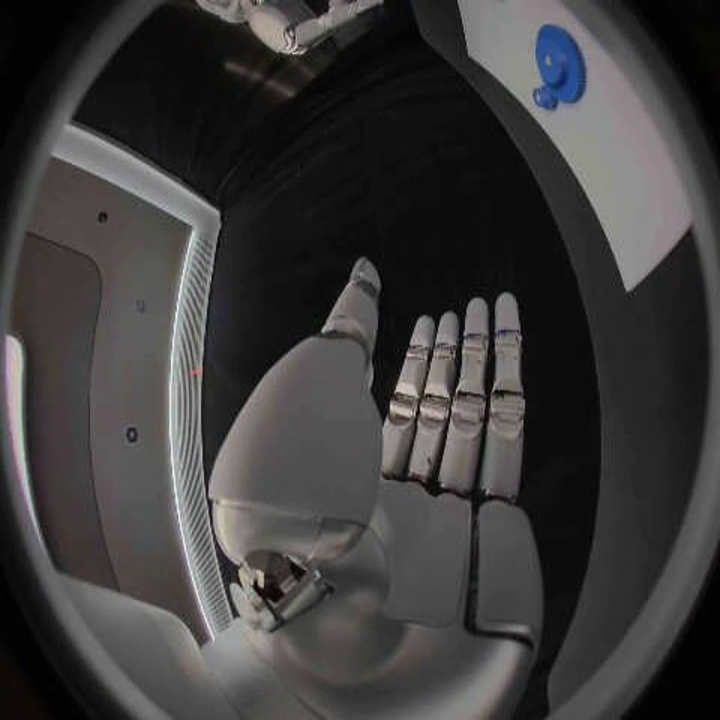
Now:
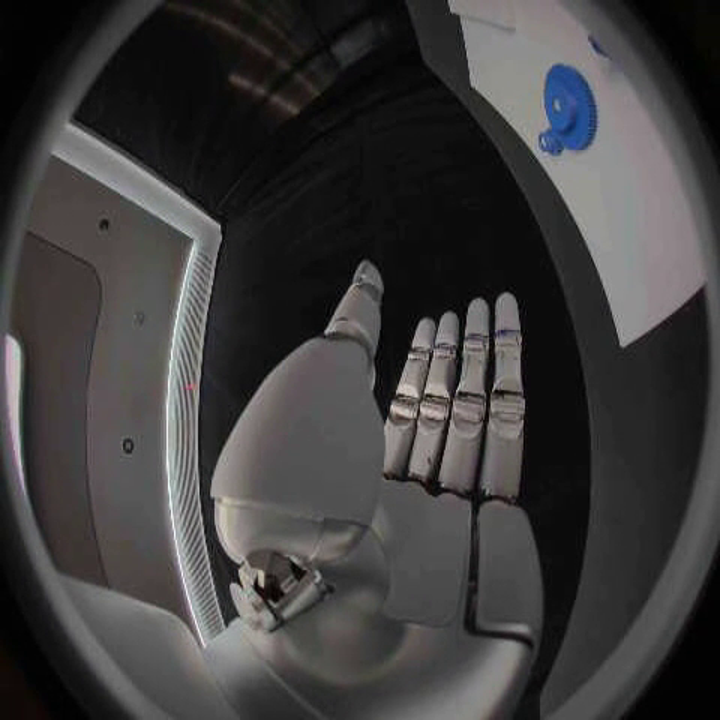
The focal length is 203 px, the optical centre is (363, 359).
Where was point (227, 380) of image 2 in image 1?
[228, 364]
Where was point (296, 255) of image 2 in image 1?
[296, 237]
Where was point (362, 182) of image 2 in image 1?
[361, 162]
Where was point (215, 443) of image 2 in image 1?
[217, 429]
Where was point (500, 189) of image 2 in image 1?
[501, 169]
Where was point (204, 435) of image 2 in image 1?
[208, 421]
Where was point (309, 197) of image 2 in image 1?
[309, 179]
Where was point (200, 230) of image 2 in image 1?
[199, 216]
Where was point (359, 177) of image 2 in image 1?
[358, 158]
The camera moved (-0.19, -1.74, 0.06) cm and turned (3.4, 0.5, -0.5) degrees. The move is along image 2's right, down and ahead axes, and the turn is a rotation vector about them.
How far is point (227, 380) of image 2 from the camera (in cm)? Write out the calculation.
Same point in image 1: (228, 364)
Lens distortion: too large to triangulate
Depth ≈ 95.8 cm
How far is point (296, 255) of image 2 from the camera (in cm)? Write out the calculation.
Same point in image 1: (296, 237)
Lens distortion: too large to triangulate
Depth ≈ 84.8 cm
